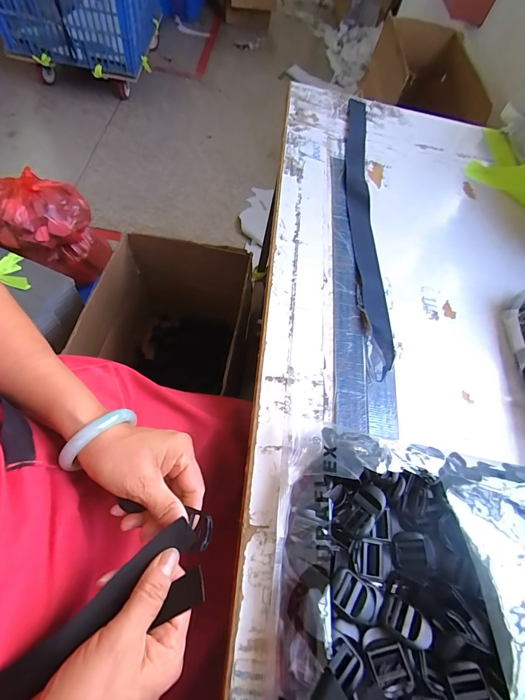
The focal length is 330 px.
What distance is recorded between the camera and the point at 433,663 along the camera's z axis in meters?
0.265

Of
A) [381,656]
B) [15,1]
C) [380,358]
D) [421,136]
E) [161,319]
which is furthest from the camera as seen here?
[15,1]

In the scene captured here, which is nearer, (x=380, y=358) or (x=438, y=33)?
(x=380, y=358)

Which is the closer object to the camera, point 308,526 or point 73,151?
point 308,526

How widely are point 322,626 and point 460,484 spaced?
0.181 m

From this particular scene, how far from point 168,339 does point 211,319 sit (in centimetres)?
18.7

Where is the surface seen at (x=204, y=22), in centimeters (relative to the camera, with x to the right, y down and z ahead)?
(-32.9, -186.7, 187.9)

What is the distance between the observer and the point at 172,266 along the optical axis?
0.974m

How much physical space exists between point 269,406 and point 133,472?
15.6 centimetres

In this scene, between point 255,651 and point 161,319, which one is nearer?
point 255,651

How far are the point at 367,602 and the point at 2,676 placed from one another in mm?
259

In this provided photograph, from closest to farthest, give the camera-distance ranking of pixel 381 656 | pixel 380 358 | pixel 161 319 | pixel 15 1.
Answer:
pixel 381 656 < pixel 380 358 < pixel 161 319 < pixel 15 1

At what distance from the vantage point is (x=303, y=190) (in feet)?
1.792

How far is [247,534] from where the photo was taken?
1.016ft

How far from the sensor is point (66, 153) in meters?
1.460

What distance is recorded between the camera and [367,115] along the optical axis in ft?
2.314

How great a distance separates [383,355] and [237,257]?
0.565 metres

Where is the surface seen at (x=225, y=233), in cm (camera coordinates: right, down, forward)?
(-16.4, -52.3, 147.5)

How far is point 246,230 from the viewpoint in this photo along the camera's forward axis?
146.9 centimetres

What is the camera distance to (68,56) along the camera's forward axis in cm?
149.1

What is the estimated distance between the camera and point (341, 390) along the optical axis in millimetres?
392

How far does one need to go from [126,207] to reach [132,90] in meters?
0.657

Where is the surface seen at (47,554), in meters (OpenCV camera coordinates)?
(-0.162, 0.153, 0.250)
